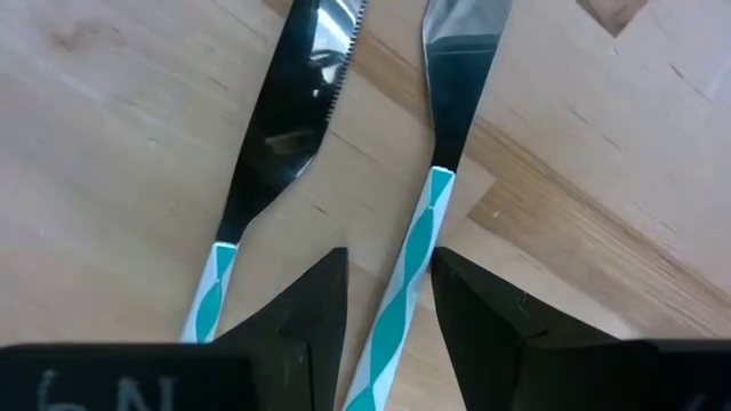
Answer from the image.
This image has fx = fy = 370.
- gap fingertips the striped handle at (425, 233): 1.3 centimeters.
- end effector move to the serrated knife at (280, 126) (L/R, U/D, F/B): 3.1 centimeters to the left, 4.1 centimeters up, 0.1 centimeters forward.
